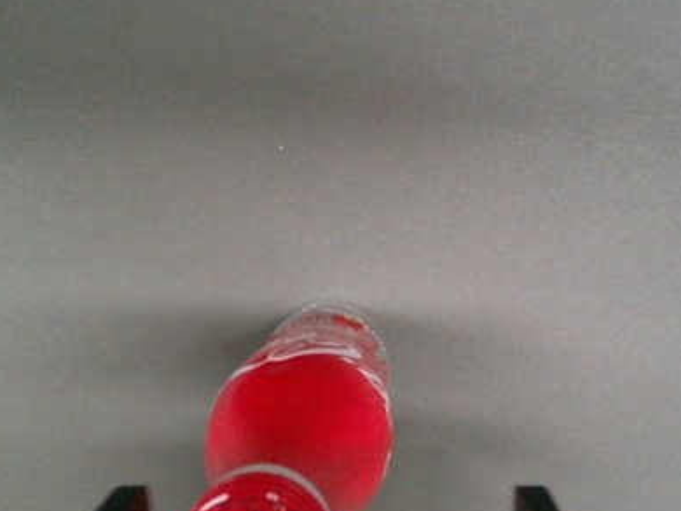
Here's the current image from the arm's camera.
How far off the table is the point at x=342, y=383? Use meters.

0.114

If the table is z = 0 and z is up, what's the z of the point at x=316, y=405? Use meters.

0.124

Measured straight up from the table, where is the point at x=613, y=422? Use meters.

0.000

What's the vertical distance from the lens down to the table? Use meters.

0.291

